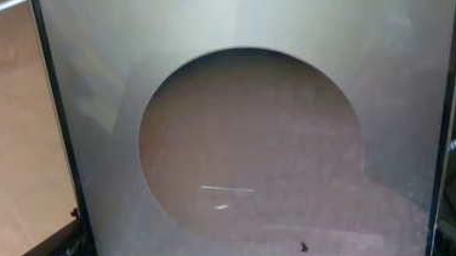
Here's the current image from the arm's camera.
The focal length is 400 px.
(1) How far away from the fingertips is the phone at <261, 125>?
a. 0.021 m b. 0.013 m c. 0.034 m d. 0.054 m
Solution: c. 0.034 m
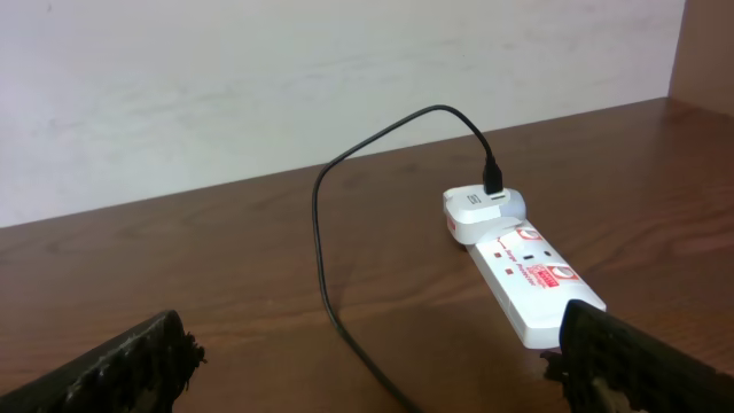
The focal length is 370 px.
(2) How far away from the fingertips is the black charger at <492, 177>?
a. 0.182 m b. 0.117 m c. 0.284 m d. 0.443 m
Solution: c. 0.284 m
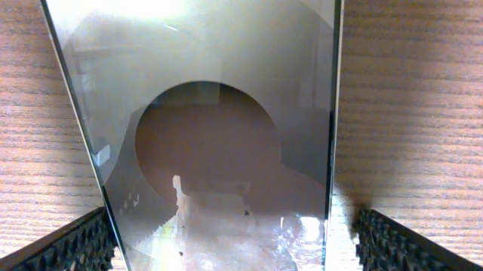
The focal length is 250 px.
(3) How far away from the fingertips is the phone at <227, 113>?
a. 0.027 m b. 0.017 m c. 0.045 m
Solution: c. 0.045 m
